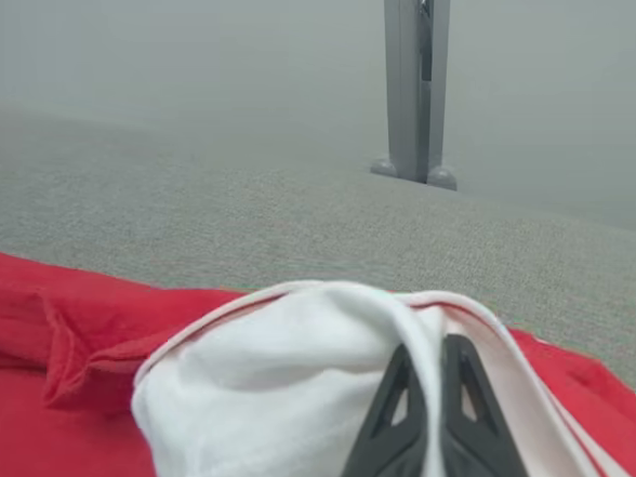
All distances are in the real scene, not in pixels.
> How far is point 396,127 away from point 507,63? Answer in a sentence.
They're about 15.3 cm apart.
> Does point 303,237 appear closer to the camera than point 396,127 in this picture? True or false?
True.
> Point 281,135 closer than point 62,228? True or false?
False.
